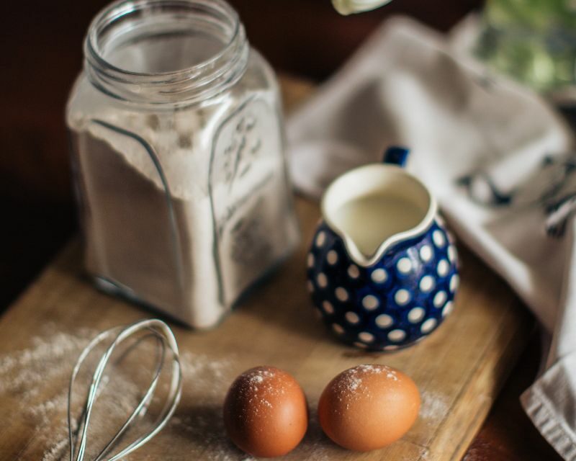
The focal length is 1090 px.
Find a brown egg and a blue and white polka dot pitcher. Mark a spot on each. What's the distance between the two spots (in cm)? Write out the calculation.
Brown egg: at (369, 407), depth ~ 58.4 cm
Blue and white polka dot pitcher: at (381, 258), depth ~ 61.4 cm
Offset across the image ~ 8.0 cm
Depth offset = 61.4 - 58.4 = 3.0 cm
Distance = sqrt(offset across the image**2 + depth offset**2) = sqrt(8.0**2 + 3.0**2) = 8.5 cm
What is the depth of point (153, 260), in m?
0.670
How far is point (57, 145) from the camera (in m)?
0.843
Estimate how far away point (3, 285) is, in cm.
79.9
